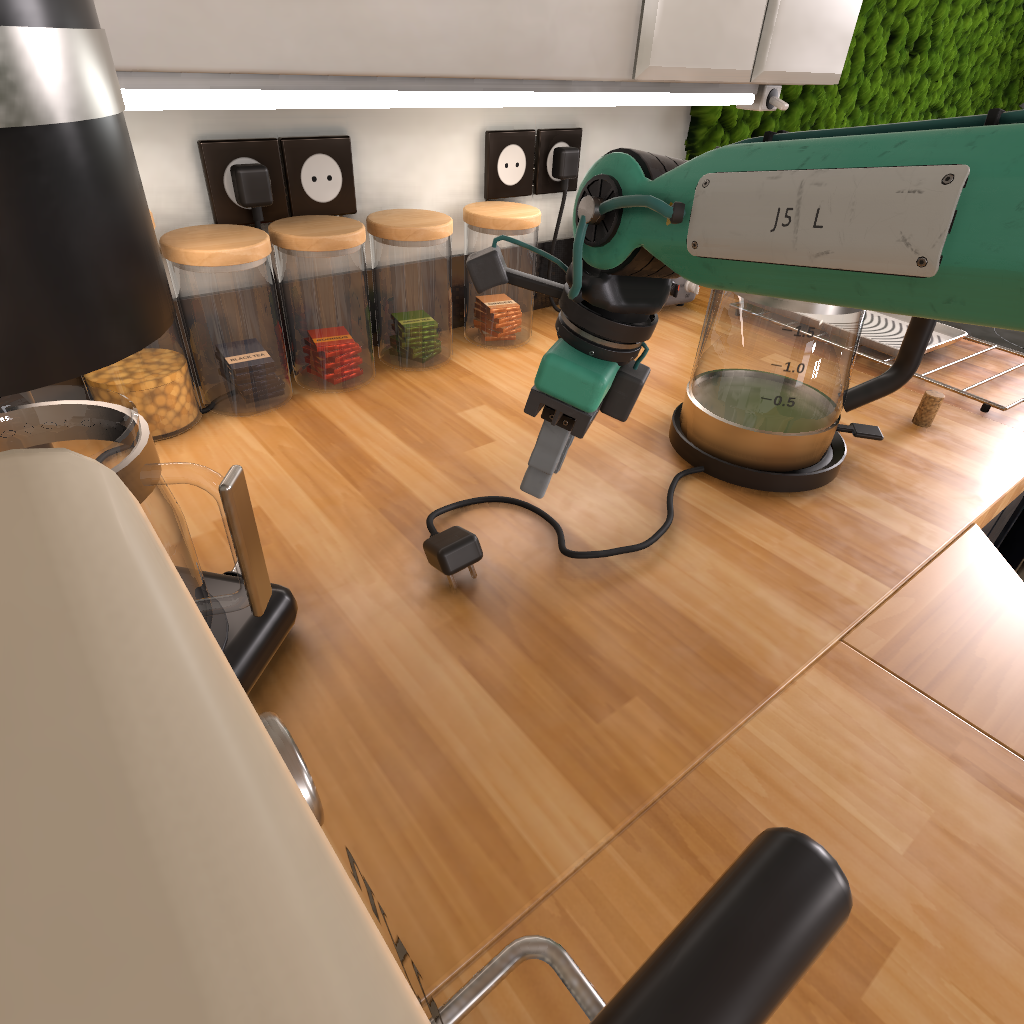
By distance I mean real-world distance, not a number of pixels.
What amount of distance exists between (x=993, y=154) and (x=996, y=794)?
359mm

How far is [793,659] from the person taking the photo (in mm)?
467

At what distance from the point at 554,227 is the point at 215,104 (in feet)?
2.030

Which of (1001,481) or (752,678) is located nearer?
(752,678)

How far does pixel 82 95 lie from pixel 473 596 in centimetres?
37.3

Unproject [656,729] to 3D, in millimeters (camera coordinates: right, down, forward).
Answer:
(93, 141, 413)

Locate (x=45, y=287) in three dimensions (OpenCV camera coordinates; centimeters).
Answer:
(-16.0, -7.7, 21.9)

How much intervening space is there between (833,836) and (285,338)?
764mm

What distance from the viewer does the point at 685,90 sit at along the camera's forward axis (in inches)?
30.03

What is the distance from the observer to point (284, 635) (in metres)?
0.441

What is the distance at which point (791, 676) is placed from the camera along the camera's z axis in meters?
0.454

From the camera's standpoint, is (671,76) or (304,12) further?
(671,76)

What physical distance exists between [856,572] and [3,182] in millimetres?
595

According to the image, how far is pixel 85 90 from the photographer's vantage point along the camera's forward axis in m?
0.217

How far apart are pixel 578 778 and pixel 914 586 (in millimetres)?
352

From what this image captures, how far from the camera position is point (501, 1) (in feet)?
1.851

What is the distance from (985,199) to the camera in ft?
0.759

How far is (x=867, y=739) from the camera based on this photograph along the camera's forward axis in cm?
41.5

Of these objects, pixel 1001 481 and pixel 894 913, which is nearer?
pixel 894 913

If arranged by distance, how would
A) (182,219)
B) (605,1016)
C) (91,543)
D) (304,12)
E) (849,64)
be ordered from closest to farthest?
(91,543) → (605,1016) → (304,12) → (182,219) → (849,64)

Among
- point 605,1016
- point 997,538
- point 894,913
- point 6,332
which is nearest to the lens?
point 605,1016

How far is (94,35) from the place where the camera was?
8.73 inches

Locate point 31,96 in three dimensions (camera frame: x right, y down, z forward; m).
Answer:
(-0.149, -0.129, 0.199)
